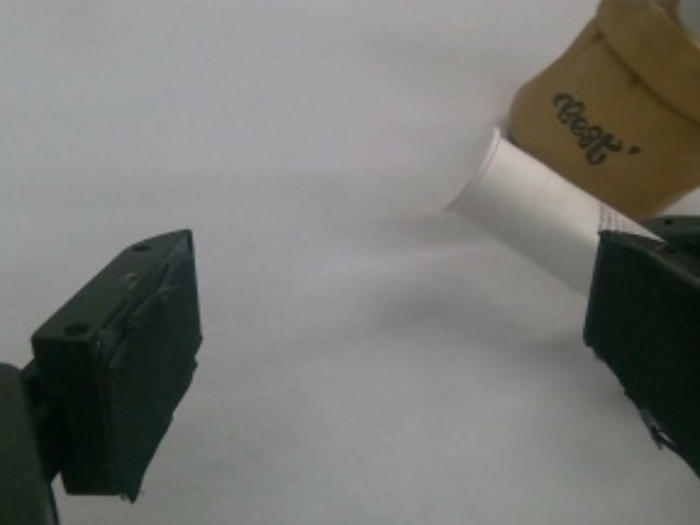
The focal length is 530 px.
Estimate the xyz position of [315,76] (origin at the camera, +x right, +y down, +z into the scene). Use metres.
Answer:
(-0.015, -0.080, 0.228)

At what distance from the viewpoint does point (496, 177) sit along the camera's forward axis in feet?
0.43

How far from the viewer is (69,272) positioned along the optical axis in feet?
0.48

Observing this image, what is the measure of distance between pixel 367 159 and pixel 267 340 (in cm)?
8.9

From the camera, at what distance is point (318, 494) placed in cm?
13.3

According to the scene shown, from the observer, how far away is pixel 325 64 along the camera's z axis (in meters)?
0.23

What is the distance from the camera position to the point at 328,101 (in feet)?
0.73

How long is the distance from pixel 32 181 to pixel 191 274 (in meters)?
0.10

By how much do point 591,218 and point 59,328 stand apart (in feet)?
0.40

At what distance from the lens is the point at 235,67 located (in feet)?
0.71

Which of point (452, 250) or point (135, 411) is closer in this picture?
point (135, 411)

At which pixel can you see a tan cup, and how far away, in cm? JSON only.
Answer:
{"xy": [650, 118], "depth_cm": 18.7}

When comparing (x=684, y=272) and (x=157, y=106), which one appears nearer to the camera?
(x=684, y=272)

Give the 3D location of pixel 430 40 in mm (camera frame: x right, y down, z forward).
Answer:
(42, -116, 275)

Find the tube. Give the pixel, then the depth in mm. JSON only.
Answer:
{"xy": [530, 201], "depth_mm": 130}

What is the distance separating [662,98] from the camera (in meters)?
0.18

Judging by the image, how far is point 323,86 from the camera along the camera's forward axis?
0.23 m

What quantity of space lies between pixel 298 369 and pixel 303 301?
0.074 ft

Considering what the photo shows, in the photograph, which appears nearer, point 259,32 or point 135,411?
point 135,411
